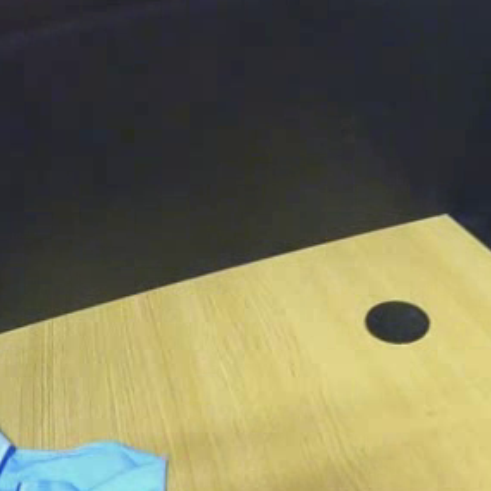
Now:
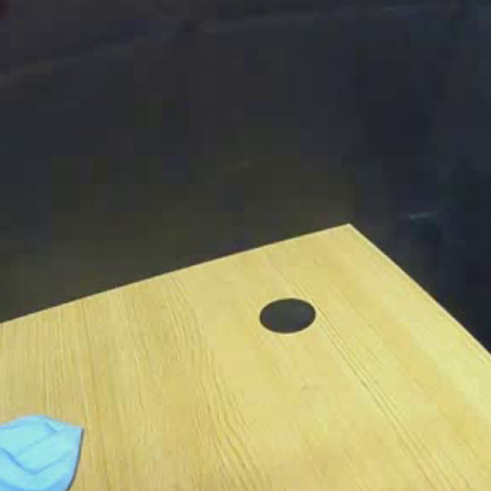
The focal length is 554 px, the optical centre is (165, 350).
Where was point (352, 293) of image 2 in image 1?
[464, 297]
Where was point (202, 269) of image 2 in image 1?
[287, 262]
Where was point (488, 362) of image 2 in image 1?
out of view
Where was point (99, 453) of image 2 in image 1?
[188, 489]
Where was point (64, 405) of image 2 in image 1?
[138, 425]
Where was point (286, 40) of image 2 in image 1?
[403, 5]
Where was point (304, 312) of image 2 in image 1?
[415, 319]
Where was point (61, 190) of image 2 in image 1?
[133, 165]
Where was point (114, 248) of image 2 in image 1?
[189, 235]
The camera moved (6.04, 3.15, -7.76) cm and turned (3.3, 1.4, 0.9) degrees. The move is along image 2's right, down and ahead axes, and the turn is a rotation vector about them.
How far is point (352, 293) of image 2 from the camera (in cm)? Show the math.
Match in image 1: (464, 297)
Lens distortion: too large to triangulate
Estimated depth ~ 49.0 cm
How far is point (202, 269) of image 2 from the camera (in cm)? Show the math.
Match in image 1: (287, 262)
Lens distortion: too large to triangulate
Estimated depth ~ 58.7 cm
